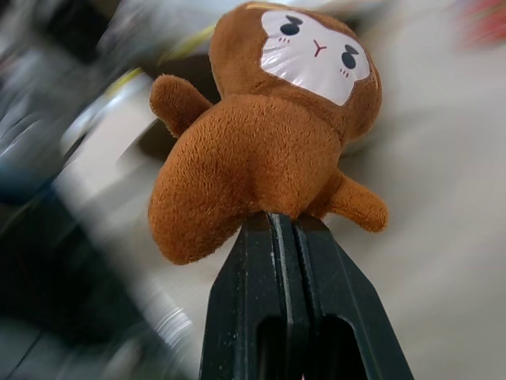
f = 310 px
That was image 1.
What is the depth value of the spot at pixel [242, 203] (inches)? About 3.9 inches.
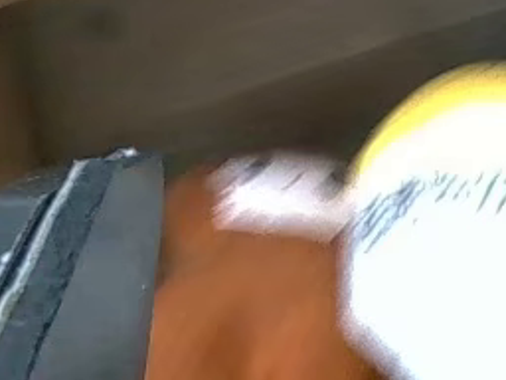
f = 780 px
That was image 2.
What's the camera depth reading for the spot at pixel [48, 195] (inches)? About 3.1 inches.
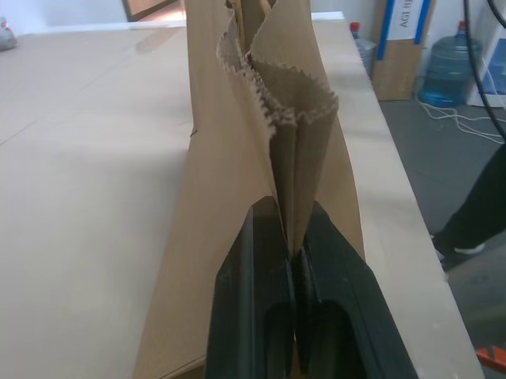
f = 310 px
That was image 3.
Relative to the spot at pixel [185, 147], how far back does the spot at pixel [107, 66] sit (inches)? About 8.9 inches.
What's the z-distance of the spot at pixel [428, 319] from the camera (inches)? About 5.9 inches.
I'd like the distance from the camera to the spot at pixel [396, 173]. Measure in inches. About 9.4 inches.
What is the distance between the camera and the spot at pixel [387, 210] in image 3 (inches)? About 8.2 inches.
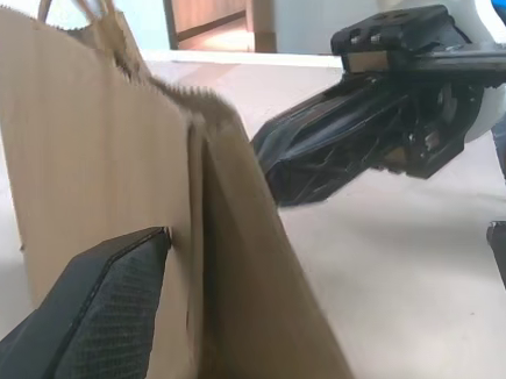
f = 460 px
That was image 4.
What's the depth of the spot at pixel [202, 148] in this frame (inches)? About 3.6 inches.
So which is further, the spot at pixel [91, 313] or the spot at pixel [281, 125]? The spot at pixel [281, 125].
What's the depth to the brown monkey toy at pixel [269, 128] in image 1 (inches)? About 4.0 inches.
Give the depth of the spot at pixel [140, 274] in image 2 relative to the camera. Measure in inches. About 3.6 inches.
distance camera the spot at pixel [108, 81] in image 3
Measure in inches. About 17.7 inches.
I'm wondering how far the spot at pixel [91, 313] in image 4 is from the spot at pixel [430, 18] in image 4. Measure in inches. About 6.0 inches.
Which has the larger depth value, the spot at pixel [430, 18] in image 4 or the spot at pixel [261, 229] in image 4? The spot at pixel [430, 18] in image 4.
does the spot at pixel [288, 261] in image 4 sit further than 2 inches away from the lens Yes.
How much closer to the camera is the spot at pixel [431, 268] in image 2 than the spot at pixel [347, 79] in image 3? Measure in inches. 9.6 inches.
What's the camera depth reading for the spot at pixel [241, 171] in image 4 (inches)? About 3.6 inches.
